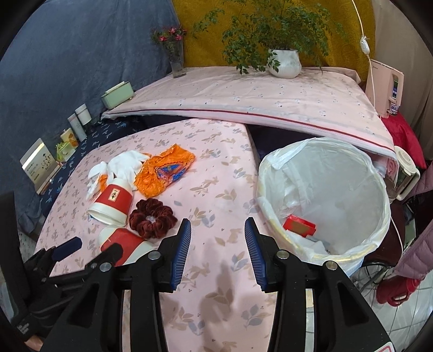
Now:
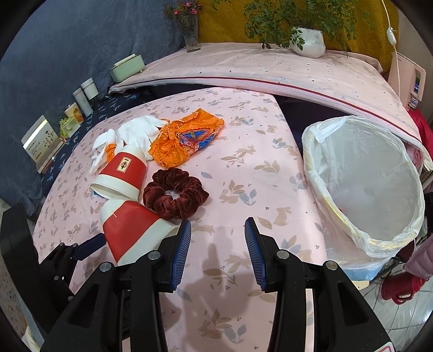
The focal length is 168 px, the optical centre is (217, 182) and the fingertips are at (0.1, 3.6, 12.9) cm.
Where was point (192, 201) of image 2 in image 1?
[163, 224]
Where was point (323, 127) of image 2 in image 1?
[281, 154]
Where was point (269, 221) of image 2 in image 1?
[223, 240]
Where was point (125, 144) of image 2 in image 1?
[114, 176]
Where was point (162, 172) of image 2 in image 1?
[142, 202]
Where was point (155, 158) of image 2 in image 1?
[139, 188]
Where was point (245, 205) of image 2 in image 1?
[205, 227]
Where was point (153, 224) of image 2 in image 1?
[138, 246]
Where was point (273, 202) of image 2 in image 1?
[227, 224]
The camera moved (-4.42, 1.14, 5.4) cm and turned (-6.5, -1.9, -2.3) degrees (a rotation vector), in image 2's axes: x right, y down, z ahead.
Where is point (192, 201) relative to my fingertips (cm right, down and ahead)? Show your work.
Same point in image 1: (163, 224)
Lens distortion: too large to triangulate
Estimated depth ≈ 18.4 cm
Right of the camera = (x − centre x) × depth ÷ focal length = (192 − 217) × 18.4 ÷ 168 = -2.7 cm
Down from the camera = (y − centre y) × depth ÷ focal length = (201 − 182) × 18.4 ÷ 168 = 2.1 cm
Offset = (right, down, depth) − fingertips = (-2.7, 2.1, 18.4) − (0.1, 3.6, 12.9) = (-2.8, -1.5, 5.5) cm
If I closed now, would that point be between the fingertips? no
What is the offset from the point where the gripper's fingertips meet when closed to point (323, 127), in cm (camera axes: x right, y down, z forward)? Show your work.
Same point in image 1: (281, 154)
Lens distortion: too large to triangulate
Estimated depth ≈ 22.8 cm
Right of the camera ≈ 17.6 cm
Down from the camera ≈ -9.1 cm
Offset = (right, down, depth) − fingertips = (17.6, -9.1, 22.8) − (0.1, 3.6, 12.9) = (17.5, -12.7, 9.9) cm
If I closed now, would that point be between the fingertips? no
